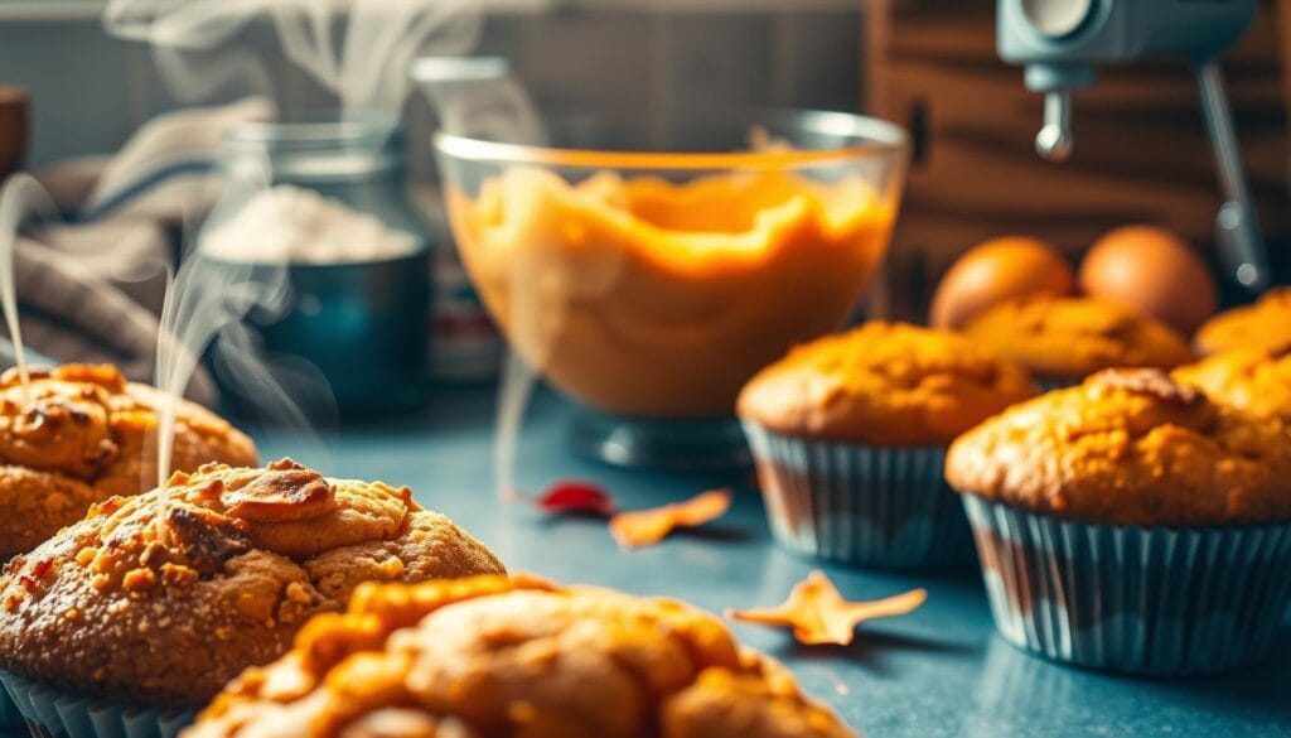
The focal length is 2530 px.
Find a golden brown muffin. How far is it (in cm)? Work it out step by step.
Location: (884, 385)
Endpoints: (740, 396), (1029, 377)
Size in pixels = √((1029 - 740)² + (396 - 377)²) = 290 px
Physical size ≈ 8.1 cm
Depth = focal length × physical size / size in pixels = 2530 × 8.1 / 290 = 70.7 cm
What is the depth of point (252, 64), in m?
0.947
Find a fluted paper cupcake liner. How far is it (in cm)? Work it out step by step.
Location: (860, 503)
Endpoints: (757, 467), (971, 536)
Size in pixels = √((971 - 757)² + (536 - 467)²) = 225 px
Physical size ≈ 6.3 cm
Depth = focal length × physical size / size in pixels = 2530 × 6.3 / 225 = 70.8 cm
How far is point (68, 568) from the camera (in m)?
0.542
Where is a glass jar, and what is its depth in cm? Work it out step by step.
Location: (344, 281)
Endpoints: (314, 116), (383, 411)
Size in pixels = √((383 - 314)² + (411 - 116)²) = 303 px
Physical size ≈ 9.9 cm
Depth = focal length × physical size / size in pixels = 2530 × 9.9 / 303 = 82.7 cm
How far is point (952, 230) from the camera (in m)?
0.905
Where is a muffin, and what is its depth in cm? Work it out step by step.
Location: (871, 440)
Endpoints: (775, 534), (972, 343)
Size in pixels = √((972 - 775)² + (534 - 343)²) = 274 px
Physical size ≈ 7.7 cm
Depth = focal length × physical size / size in pixels = 2530 × 7.7 / 274 = 71.1 cm
